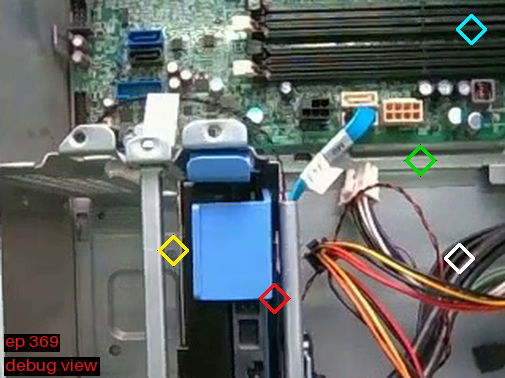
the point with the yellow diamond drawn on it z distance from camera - 17.2 centimeters.
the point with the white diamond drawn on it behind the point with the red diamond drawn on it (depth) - 10.1 centimeters.
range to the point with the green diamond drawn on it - 31.6 centimeters.
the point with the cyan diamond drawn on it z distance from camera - 30.6 centimeters.
